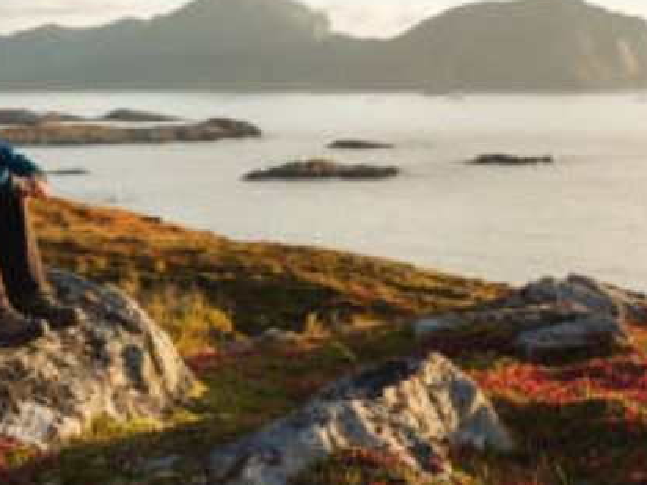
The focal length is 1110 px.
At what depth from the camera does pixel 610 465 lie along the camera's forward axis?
51.4 feet

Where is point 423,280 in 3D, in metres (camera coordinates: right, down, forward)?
(5.26, 2.10, 63.96)

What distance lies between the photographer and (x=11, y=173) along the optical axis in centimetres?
1267

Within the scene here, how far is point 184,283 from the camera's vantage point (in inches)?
2181

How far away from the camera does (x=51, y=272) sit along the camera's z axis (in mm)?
16515

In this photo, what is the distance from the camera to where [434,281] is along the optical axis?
63.9m

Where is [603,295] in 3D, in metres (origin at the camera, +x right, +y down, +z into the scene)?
(7.03, 1.38, 30.69)

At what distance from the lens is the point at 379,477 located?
42.5ft

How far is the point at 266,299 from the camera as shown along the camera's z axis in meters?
55.6

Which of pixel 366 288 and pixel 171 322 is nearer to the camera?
pixel 171 322

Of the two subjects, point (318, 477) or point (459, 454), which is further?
point (459, 454)

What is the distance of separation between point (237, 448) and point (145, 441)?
1589mm

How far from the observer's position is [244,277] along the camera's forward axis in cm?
5905

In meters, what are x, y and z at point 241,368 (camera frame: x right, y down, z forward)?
(-1.58, 2.37, 21.10)

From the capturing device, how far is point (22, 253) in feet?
45.1

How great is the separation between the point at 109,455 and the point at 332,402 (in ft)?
9.38

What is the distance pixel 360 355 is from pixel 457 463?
853 cm

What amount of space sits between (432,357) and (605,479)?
2.68 meters

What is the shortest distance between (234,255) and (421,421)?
51093 mm

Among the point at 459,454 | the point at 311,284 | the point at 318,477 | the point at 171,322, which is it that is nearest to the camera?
the point at 318,477

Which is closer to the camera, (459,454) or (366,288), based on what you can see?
(459,454)

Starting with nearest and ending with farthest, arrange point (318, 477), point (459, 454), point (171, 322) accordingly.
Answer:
point (318, 477) → point (459, 454) → point (171, 322)

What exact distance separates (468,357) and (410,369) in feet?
24.6
